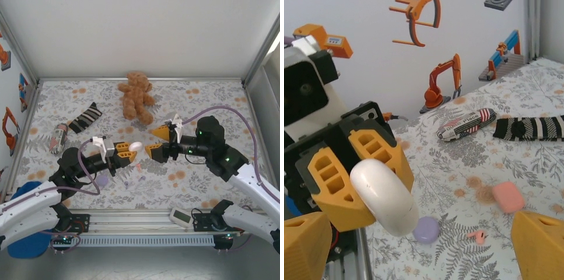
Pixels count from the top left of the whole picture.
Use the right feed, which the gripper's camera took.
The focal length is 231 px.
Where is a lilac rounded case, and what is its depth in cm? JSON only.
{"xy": [425, 229], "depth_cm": 41.8}
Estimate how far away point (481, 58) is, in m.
0.796
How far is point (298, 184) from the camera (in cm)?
18.9
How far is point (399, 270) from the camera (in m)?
0.394
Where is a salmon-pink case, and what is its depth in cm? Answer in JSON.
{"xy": [508, 196], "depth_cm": 41.2}
